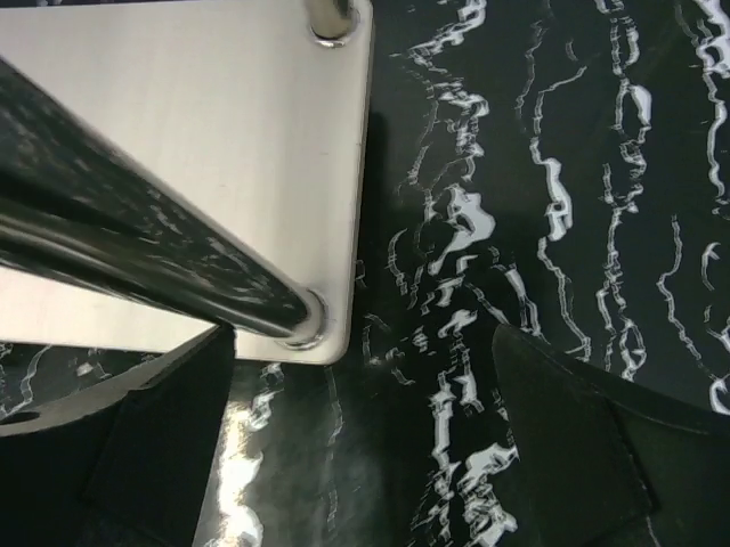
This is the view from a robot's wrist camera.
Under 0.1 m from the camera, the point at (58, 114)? Yes
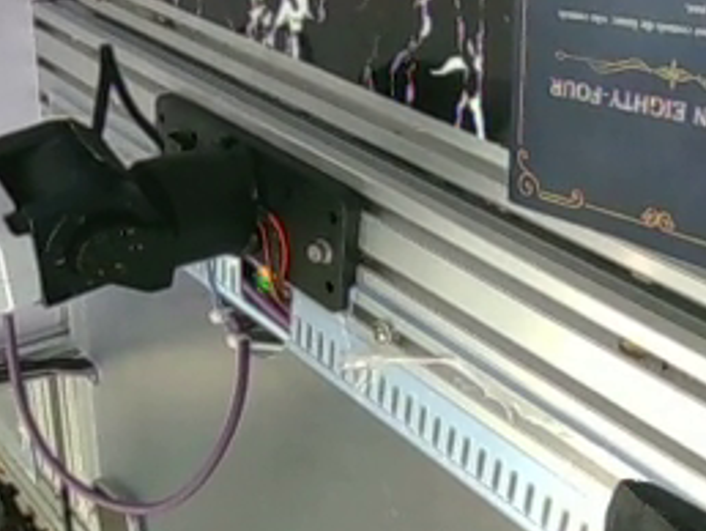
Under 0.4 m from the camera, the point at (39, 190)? No
